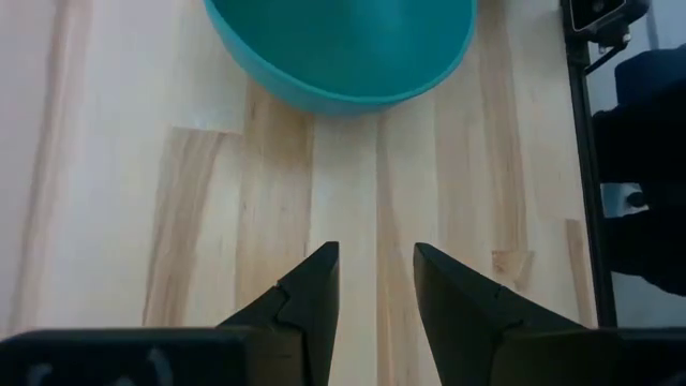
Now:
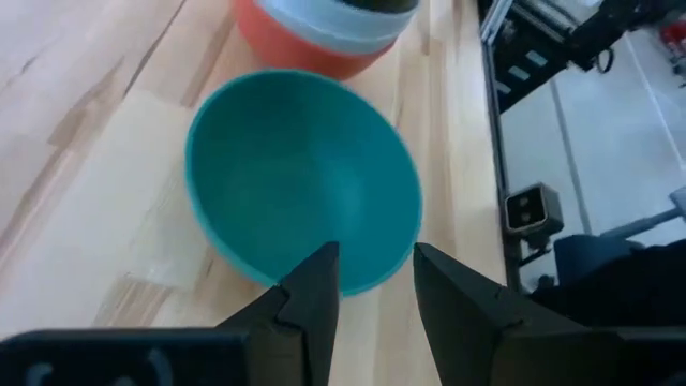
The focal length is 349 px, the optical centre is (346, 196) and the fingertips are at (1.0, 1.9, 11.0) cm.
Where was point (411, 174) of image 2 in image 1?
out of view
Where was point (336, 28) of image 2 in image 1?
out of view
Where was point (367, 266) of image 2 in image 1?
[409, 77]
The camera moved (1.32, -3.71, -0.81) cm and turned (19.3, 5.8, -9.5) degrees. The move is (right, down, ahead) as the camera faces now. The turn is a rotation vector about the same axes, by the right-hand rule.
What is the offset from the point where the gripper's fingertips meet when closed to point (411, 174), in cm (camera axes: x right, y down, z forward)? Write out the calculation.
Same point in image 1: out of view, so can't triangulate
Depth ≈ 24.2 cm
Right of the camera = (x - centre x) * depth / focal length = (411 - 346) * 24.2 / 349 = 4.5 cm
Down from the camera = (y - centre y) * depth / focal length = (174 - 196) * 24.2 / 349 = -1.5 cm
Offset = (right, down, depth) - fingertips = (4.5, -1.5, 24.2) - (1.0, 1.9, 11.0) = (3.5, -3.4, 13.2) cm
Between the fingers? no
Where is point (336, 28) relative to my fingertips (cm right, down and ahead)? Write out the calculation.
Same point in image 1: out of view, so can't triangulate
Depth ≈ 24.1 cm
Right of the camera = (x - centre x) * depth / focal length = (336 - 346) * 24.1 / 349 = -0.7 cm
Down from the camera = (y - centre y) * depth / focal length = (28 - 196) * 24.1 / 349 = -11.6 cm
Offset = (right, down, depth) - fingertips = (-0.7, -11.6, 24.1) - (1.0, 1.9, 11.0) = (-1.7, -13.5, 13.1) cm
Between the fingers? no
